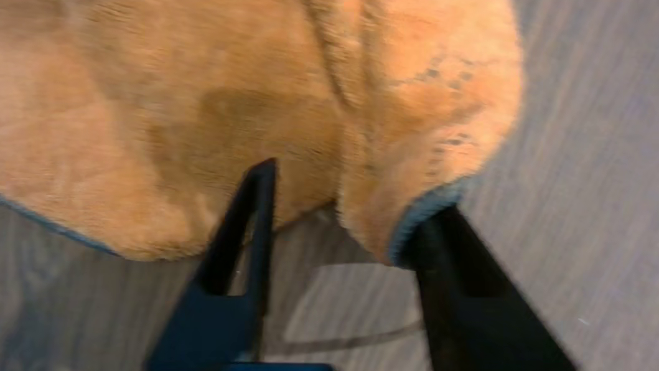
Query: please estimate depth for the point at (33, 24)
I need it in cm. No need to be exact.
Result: It's 14 cm away.
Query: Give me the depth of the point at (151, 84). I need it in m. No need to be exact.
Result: 0.14 m.
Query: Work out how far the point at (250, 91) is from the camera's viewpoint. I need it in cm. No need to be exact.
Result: It's 15 cm away.
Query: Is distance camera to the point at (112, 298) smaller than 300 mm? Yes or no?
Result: Yes
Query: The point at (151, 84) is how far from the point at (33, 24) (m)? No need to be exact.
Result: My estimate is 0.05 m.
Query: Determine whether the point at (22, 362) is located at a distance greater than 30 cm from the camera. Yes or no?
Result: No
